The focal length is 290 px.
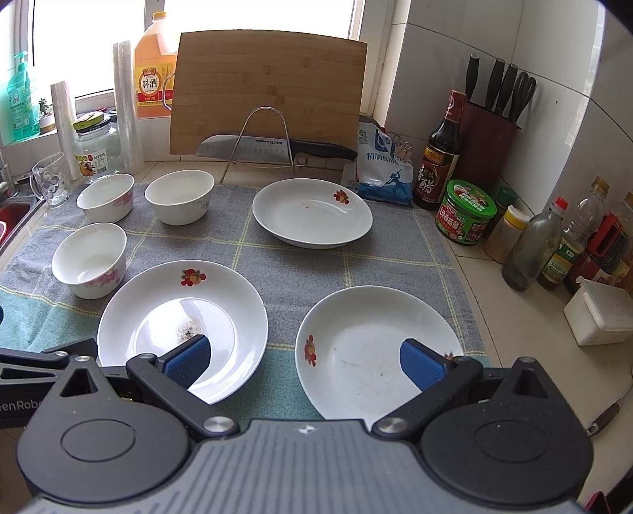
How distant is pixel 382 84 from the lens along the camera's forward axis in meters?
0.543

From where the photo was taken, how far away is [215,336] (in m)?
0.298

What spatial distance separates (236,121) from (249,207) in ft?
0.555

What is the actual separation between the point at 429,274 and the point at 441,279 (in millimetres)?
20

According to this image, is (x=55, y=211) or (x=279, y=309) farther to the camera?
(x=55, y=211)

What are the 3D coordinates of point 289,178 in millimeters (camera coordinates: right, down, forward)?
(-32, -184, 567)

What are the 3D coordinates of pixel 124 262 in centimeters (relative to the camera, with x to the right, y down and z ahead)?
(-22.4, -1.0, 31.7)

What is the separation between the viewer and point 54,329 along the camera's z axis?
0.265 meters

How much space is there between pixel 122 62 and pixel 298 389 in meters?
0.622

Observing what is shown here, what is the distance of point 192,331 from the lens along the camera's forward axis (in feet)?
0.976

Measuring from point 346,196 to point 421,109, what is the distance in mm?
271

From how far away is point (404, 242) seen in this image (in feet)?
1.504

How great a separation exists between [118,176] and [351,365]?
48.7cm

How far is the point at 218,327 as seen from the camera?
30.7cm

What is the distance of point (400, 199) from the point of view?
522 millimetres

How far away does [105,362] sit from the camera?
23.0 cm

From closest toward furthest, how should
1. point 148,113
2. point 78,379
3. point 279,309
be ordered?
point 78,379 → point 279,309 → point 148,113

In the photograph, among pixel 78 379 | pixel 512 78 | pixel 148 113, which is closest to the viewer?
pixel 78 379

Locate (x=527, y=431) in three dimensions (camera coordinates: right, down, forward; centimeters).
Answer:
(4.8, 3.5, 4.3)

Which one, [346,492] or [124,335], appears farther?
[124,335]

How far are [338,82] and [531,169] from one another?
39.8cm

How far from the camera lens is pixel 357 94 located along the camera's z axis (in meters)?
0.476

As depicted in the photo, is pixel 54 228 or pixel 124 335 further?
pixel 54 228
